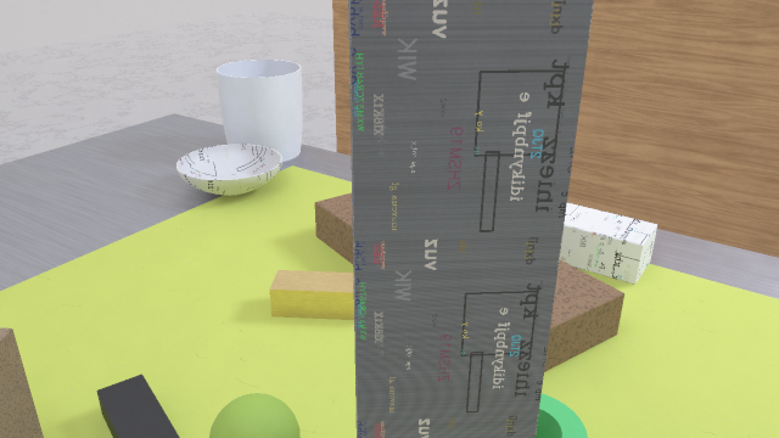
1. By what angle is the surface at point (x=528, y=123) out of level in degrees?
90
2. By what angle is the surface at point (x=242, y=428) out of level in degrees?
34
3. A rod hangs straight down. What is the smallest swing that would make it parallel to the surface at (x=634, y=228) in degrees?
90
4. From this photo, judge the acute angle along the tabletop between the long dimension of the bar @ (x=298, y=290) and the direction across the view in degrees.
4
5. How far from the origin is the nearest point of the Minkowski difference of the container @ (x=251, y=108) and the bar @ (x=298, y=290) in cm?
25
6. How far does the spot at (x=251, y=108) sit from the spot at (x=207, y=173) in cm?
8
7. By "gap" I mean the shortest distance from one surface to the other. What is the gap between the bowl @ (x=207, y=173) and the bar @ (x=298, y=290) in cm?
15
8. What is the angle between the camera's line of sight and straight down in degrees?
65
